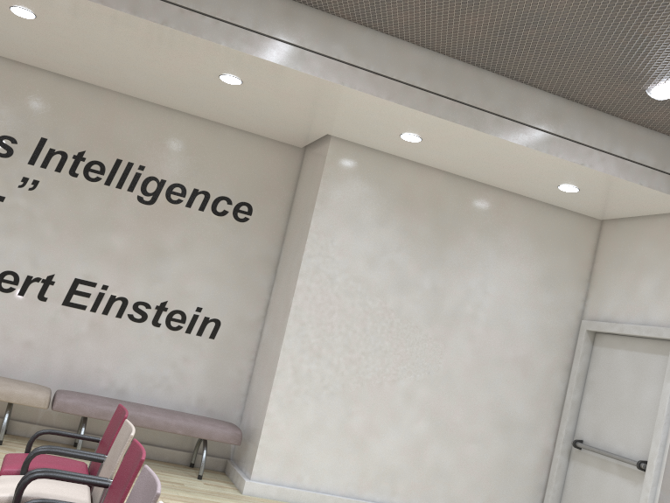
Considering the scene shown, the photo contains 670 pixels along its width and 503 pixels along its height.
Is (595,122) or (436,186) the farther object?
(436,186)

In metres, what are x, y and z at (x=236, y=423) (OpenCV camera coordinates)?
(-1.03, 1.81, 8.04)

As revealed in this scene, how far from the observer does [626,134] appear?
684 cm

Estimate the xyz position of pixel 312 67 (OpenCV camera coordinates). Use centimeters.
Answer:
(-17, -139, 591)

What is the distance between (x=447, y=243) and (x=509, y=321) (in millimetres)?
1077

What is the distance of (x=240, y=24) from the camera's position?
5732 millimetres

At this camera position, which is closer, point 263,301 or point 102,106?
point 102,106

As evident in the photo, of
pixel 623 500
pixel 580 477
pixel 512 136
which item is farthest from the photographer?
pixel 580 477

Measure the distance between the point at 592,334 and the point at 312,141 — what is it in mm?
3562

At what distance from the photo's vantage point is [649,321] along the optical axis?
297 inches

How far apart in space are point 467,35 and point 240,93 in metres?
2.04

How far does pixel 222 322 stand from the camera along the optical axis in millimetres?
8022

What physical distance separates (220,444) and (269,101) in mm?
3580

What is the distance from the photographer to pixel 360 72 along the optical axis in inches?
238

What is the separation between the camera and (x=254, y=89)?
6587 millimetres

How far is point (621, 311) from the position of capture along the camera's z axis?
26.0ft

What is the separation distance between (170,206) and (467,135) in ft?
10.3

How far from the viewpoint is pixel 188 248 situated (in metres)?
7.93

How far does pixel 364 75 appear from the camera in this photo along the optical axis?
605 cm

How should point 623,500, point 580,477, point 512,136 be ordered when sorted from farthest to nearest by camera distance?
point 580,477, point 623,500, point 512,136

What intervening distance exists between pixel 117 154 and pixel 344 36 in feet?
9.54

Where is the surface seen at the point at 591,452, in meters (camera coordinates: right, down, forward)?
(2.57, 2.02, 7.87)

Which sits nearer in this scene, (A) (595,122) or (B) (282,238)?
(A) (595,122)
